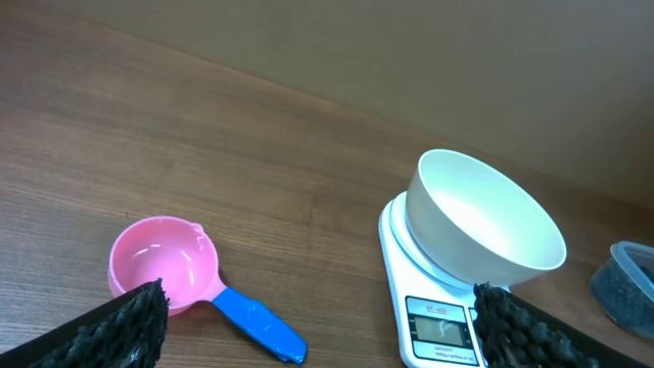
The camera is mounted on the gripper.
On a round trip from its current spot to the scoop located at (161, 248) and back, does the gripper's outbound leg head left in the camera view?
A) no B) yes
B)
Say someone nudges the scoop located at (161, 248) straight toward the middle of the picture. Would it slide right or left?
A) right B) left
A)
